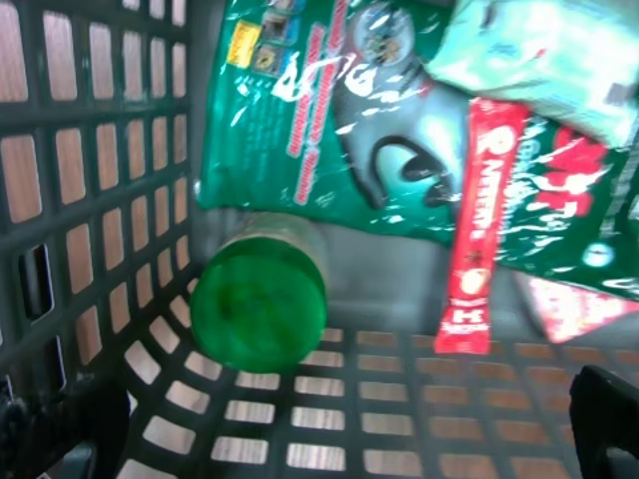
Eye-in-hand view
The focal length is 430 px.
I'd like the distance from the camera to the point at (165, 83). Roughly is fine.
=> Maybe 8 inches.
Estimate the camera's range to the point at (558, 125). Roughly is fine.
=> That's 9 inches.
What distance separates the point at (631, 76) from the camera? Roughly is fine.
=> 8 inches.
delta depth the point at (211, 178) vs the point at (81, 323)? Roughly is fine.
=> About 3 inches.
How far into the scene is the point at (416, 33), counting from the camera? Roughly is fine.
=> Approximately 9 inches.
